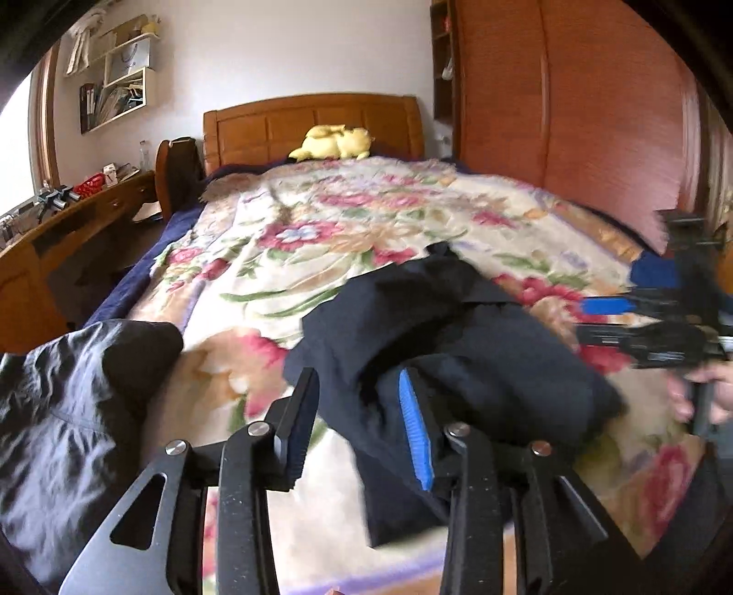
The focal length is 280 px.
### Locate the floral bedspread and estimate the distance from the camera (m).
(x=321, y=229), 0.679 m

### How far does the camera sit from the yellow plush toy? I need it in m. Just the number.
1.405

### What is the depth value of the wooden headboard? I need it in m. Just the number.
1.508

